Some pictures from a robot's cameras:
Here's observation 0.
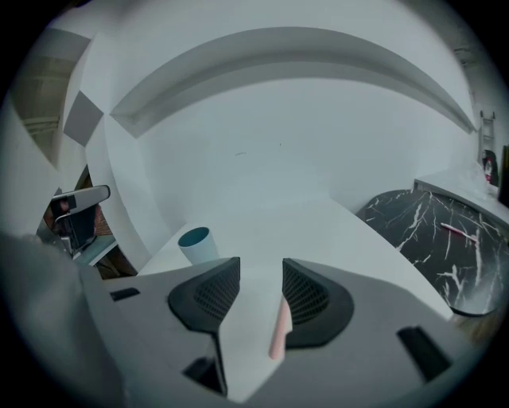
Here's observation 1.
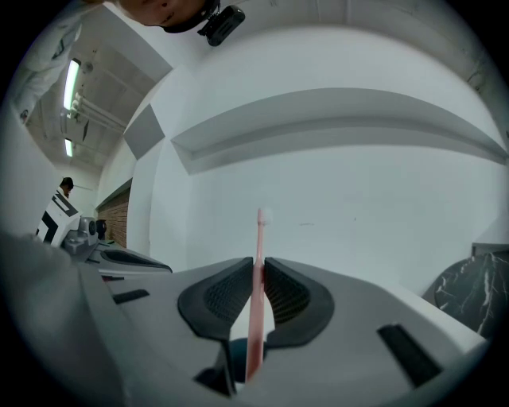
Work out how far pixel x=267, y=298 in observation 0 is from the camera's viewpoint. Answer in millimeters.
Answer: 206 mm
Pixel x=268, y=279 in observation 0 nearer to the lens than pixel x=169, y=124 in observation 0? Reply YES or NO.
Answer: YES
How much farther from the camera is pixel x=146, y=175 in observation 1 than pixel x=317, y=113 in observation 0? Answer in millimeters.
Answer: 63 mm
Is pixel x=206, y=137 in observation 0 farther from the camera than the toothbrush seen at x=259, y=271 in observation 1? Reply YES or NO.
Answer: YES
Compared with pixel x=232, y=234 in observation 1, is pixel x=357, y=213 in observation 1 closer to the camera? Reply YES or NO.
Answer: YES
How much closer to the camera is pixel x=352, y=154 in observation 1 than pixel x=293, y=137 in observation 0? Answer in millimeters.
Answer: 95 mm
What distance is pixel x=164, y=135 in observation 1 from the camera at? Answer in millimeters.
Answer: 470 mm
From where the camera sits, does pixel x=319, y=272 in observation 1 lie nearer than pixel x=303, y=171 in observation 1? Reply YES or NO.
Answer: YES
